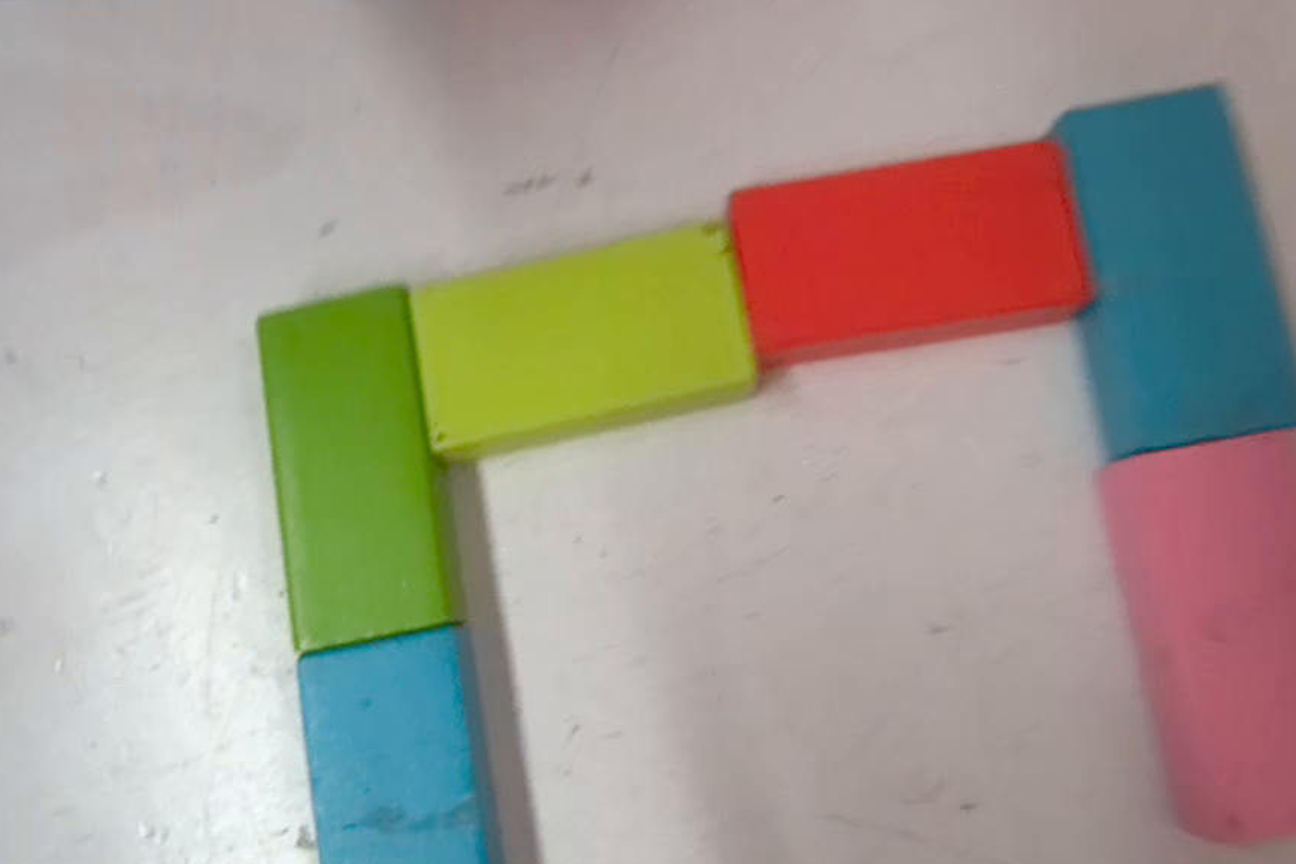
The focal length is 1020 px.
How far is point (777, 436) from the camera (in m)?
0.188
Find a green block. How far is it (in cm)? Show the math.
Location: (579, 341)
Endpoints: (421, 378), (743, 305)
Size in pixels = √((743 - 421)² + (378 - 305)²) = 330 px
Real size ≈ 5.8 cm
Depth = focal length · real size / size in pixels = 1020 · 5.8 / 330 = 17.9 cm
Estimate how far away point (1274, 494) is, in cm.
16.7
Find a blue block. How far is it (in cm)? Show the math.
Location: (388, 695)
Endpoints: (317, 840), (491, 817)
Size in pixels = √((491 - 317)² + (840 - 817)²) = 176 px
Real size ≈ 3.0 cm
Depth = focal length · real size / size in pixels = 1020 · 3.0 / 176 = 17.4 cm
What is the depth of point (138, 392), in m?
0.197
